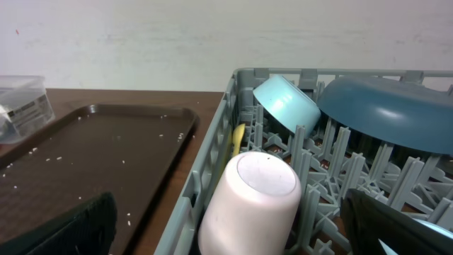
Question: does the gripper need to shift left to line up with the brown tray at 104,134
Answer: yes

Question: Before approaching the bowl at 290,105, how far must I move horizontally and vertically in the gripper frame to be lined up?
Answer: The in-plane displacement from the gripper axis to the bowl at 290,105 amounts to 0.094 m right and 0.039 m down.

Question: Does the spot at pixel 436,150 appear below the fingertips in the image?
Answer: No.

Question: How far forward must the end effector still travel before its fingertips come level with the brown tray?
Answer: 0.338 m more.

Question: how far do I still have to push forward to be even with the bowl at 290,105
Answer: About 0.242 m.

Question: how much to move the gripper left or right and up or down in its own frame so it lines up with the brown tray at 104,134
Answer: The gripper should go 0.243 m left and 0.135 m down.

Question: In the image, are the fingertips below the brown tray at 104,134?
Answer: Yes.

